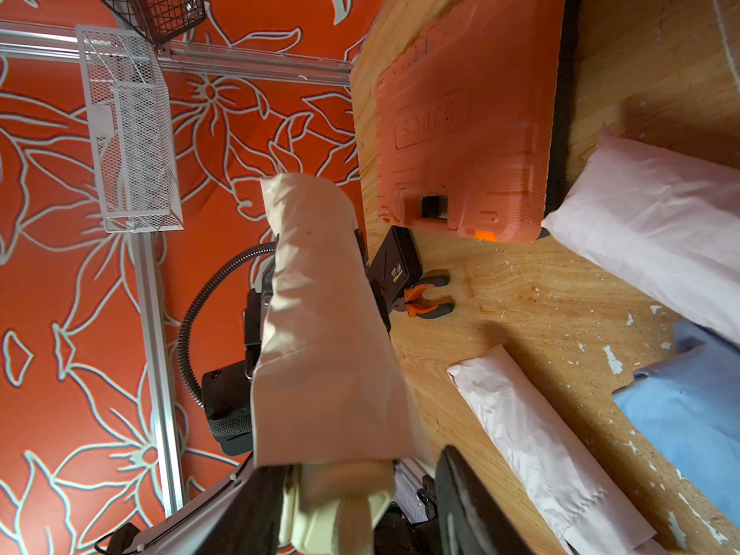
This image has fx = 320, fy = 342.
Operator: Need the left-right offset of the cream handle at (343, 518) wrt the fingertips. Answer in inches. Reply in plain English.
Robot: The lateral offset of the cream handle at (343, 518) from the gripper fingertips is 0.2 inches left.
Operator: Need the left-right offset of the orange tool case at (461, 124) wrt the fingertips. Answer in inches. Reply in plain English.
Robot: The lateral offset of the orange tool case at (461, 124) from the gripper fingertips is 3.5 inches right.
Operator: Up-down offset from the TCP line to the orange tool case at (461, 124), per the wrist camera? Answer in inches. Reply in plain English.
Robot: In the eye-in-hand camera, the up/down gap between the gripper's aim and the orange tool case at (461, 124) is 3.0 inches up.
